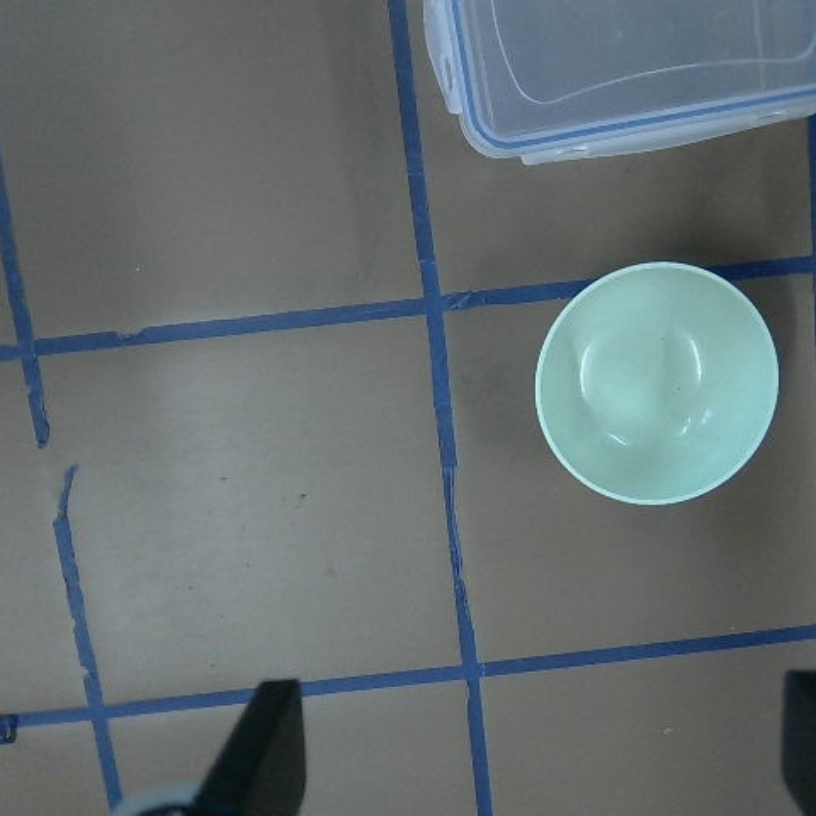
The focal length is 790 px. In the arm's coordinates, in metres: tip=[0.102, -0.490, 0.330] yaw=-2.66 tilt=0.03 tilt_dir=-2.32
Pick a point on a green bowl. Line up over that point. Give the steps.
Green bowl: pixel (658, 361)
Going straight down, the gripper lands at: (484, 446)
Gap right in the image ≈ 0.108 m
Gap up in the image ≈ 0.051 m
Image right, in the arm's axes = (cos(yaw), sin(yaw)) = (cos(-2.66), sin(-2.66)) = (-0.886, -0.463)
Image up, in the arm's axes = (-sin(yaw), cos(yaw)) = (0.463, -0.886)
Move = gap right * image right + gap up * image up = 0.108 * (-0.886, -0.463) + 0.051 * (0.463, -0.886) = (-0.072, -0.095) m
New position = tip + move = (0.102, -0.490) + (-0.072, -0.095) = (0.030, -0.585) m
Length of the move = sqrt((-0.072)^2 + (-0.095)^2) = 0.119 m
Already lined up (within 0.02 m)? 0.119 >= 0.02, so no
